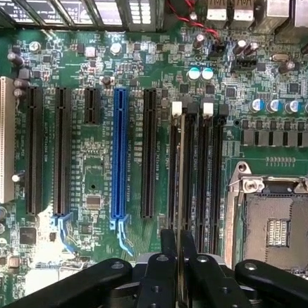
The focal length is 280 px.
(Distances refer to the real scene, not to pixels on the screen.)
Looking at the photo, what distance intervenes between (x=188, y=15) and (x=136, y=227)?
0.154 m

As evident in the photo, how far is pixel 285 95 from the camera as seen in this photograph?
19.9cm

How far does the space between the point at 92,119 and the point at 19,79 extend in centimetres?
5.7

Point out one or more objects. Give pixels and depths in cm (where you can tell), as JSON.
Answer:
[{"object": "ram", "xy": [181, 192]}, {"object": "motherboard", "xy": [106, 72], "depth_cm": 20.0}]

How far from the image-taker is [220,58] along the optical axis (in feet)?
0.652

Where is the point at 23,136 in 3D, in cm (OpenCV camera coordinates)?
(-9.4, -1.2, 20.1)

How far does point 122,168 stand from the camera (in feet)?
0.631

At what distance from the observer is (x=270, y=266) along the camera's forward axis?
0.101 meters

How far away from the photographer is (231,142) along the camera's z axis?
200 mm

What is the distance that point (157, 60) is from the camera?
199 millimetres

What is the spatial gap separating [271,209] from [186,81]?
111mm

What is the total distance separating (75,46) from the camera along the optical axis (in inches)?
7.84

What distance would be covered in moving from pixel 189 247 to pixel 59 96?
0.434 feet

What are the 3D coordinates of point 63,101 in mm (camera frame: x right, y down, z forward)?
(-62, -36, 190)

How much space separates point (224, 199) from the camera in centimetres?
20.1
